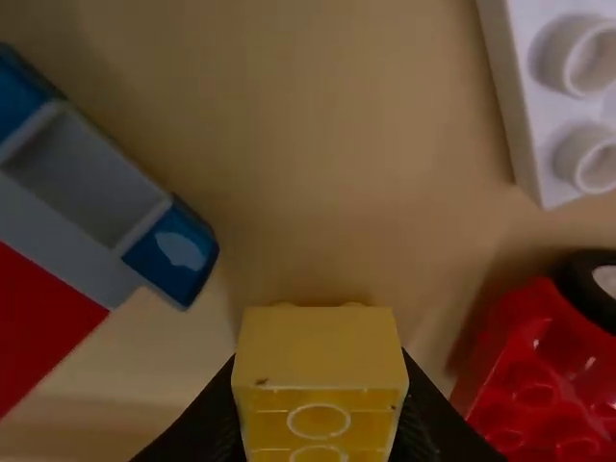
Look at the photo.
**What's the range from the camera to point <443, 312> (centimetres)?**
approximately 9 cm

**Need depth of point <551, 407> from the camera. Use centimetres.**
approximately 8 cm

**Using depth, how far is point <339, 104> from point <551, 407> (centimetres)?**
approximately 8 cm

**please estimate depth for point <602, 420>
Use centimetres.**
approximately 8 cm

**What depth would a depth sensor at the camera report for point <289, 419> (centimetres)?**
approximately 7 cm

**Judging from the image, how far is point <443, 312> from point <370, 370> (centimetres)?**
approximately 3 cm

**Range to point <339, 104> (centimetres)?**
approximately 6 cm

